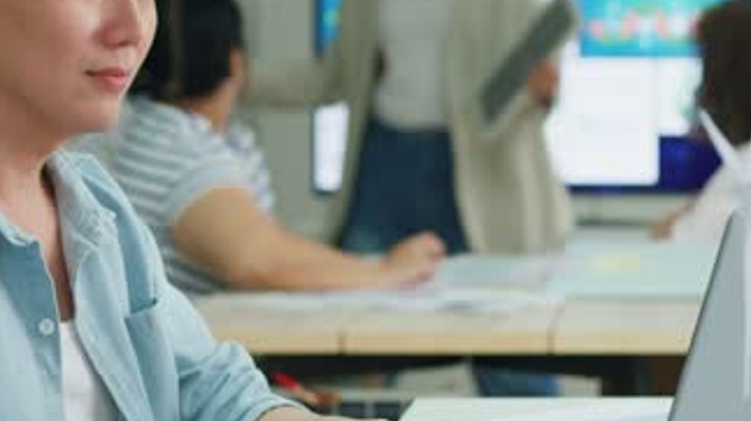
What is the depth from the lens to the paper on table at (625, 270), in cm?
359.0
